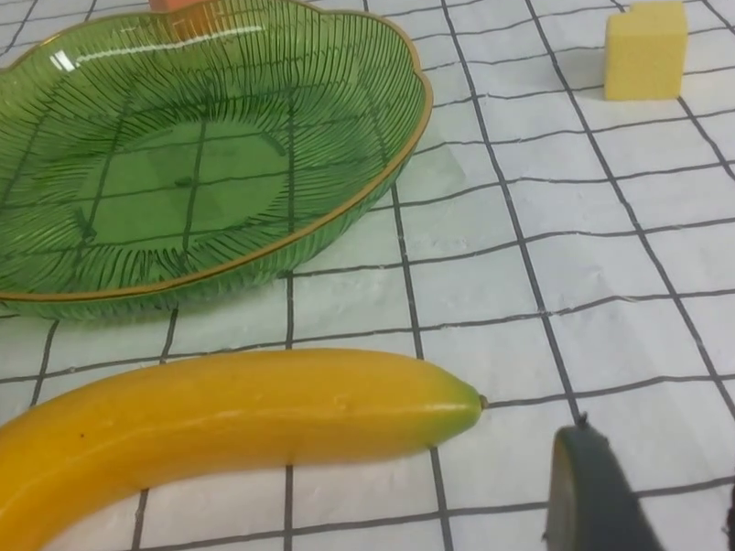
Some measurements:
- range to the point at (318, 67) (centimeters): 45.0
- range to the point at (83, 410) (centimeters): 25.3
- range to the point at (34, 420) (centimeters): 25.3
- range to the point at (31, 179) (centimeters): 41.9
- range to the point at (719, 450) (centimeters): 26.0
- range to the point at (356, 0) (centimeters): 54.7
